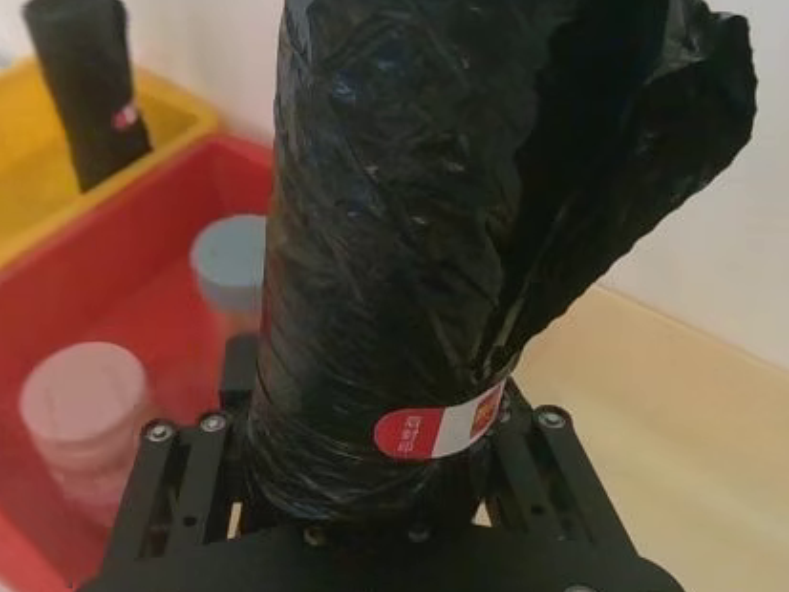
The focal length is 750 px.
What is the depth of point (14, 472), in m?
0.36
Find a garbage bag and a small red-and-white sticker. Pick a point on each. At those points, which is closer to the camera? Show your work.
Garbage bag: pixel (511, 88), depth ≈ 7.4 cm
Small red-and-white sticker: pixel (428, 432), depth ≈ 10.4 cm
Comparison: 7.4 < 10.4
Answer: garbage bag
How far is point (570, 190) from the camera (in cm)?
8.2
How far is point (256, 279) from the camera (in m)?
0.34
